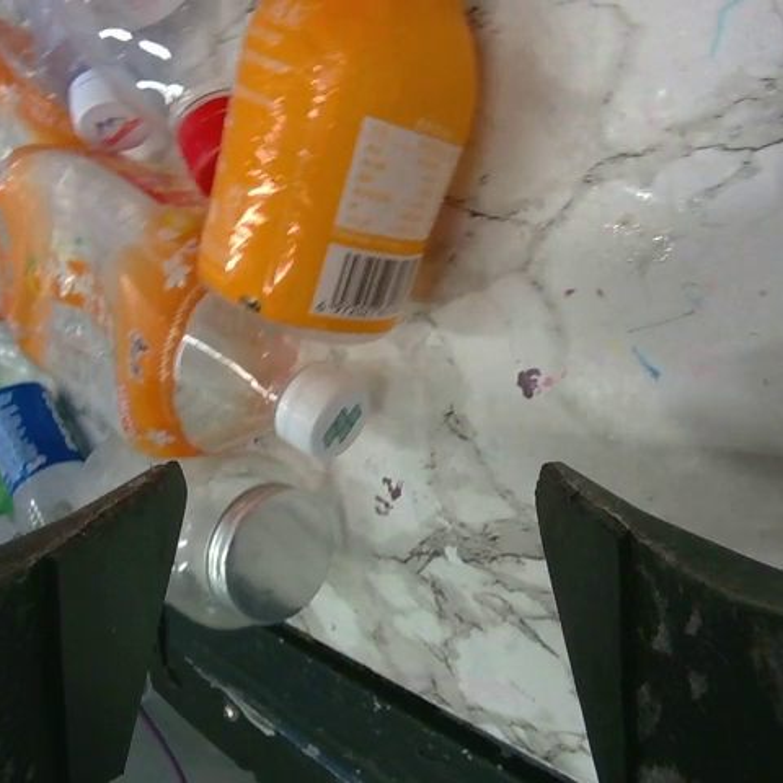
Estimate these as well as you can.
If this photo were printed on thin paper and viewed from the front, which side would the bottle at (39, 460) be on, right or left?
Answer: left
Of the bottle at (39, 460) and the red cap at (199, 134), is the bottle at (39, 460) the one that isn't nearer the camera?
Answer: yes
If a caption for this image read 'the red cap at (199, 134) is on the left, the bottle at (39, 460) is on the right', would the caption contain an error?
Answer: yes
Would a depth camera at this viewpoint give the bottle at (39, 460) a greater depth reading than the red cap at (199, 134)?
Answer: yes
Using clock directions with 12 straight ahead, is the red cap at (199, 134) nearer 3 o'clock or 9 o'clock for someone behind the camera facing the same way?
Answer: 9 o'clock
